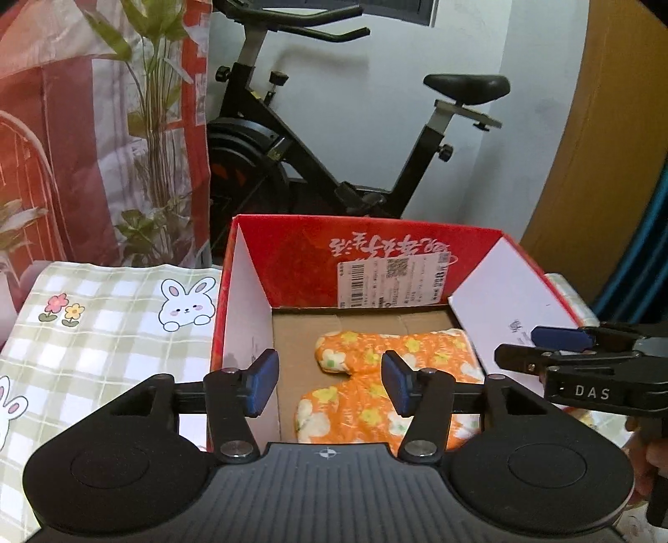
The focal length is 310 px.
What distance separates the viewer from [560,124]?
525 mm

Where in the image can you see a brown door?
(606, 146)

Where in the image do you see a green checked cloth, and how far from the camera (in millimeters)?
(105, 334), 289 millimeters

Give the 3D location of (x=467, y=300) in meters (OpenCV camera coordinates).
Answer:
(0.168, 0.022, 0.352)

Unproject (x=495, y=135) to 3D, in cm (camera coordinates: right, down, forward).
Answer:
(58.3, -51.0, 88.9)

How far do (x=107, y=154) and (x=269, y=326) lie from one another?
0.467 metres

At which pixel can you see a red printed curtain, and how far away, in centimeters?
(84, 125), 35.0 centimeters

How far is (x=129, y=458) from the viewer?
48 mm

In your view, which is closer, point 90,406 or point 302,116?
point 90,406

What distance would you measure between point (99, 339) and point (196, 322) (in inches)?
4.88

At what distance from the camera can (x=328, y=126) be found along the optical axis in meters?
1.060

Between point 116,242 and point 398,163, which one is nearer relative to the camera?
point 116,242

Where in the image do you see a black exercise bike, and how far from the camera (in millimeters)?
(300,156), 887 millimeters

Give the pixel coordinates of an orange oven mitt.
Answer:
[376,380]

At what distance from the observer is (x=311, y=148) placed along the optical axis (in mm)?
1117

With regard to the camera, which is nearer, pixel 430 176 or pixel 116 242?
pixel 116 242

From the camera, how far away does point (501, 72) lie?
80.1 cm

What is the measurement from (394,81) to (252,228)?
0.976 meters

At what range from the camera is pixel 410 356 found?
303mm

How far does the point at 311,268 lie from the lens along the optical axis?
317 mm

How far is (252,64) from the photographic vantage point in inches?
28.34

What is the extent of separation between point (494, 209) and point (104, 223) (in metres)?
1.061

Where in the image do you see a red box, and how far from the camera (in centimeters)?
[301,247], 30.0 centimeters
